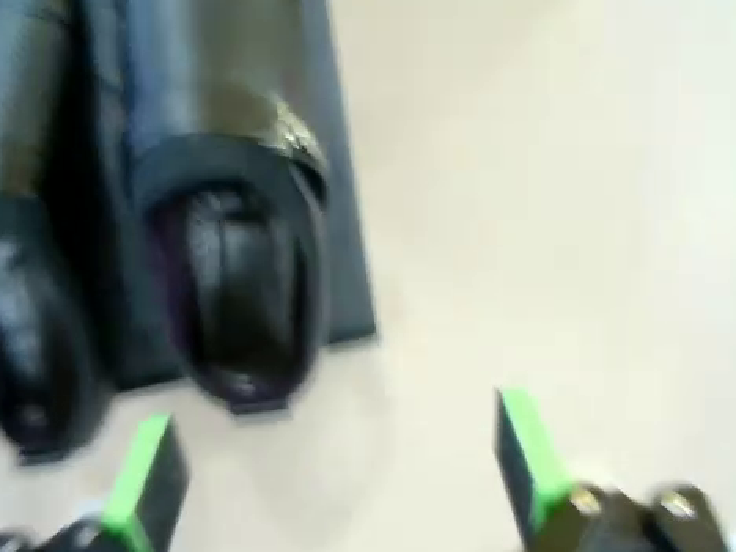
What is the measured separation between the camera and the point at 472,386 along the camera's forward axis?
40.1cm

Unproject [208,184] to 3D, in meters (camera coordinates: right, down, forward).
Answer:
(-0.055, -0.032, 0.192)

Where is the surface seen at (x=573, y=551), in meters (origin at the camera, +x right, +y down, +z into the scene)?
(0.033, 0.044, 0.081)

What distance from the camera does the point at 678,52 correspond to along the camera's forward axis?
0.44 metres

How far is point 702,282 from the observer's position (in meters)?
0.45

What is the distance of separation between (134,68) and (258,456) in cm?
26.6

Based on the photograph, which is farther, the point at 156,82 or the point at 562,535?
the point at 156,82

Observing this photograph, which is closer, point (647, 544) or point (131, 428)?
point (647, 544)

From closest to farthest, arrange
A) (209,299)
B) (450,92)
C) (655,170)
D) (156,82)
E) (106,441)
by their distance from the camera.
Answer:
(156,82) → (209,299) → (106,441) → (450,92) → (655,170)

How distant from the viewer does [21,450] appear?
21.6 centimetres

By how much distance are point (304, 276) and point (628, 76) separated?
0.36m

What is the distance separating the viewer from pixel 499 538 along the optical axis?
0.41 meters

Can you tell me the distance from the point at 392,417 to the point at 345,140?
0.20 metres

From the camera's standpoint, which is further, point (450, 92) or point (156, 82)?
point (450, 92)

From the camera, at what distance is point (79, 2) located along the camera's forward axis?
234 millimetres

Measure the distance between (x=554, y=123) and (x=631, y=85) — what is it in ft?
0.30

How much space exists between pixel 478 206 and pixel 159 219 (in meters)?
0.26

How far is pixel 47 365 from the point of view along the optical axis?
211 mm

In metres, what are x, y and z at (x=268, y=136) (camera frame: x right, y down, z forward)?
(-0.036, -0.051, 0.200)

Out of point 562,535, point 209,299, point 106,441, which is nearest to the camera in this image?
point 562,535

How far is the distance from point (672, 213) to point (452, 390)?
0.794 ft

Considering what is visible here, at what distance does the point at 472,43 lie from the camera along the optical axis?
1.308 ft

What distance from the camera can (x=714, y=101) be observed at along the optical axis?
449 millimetres
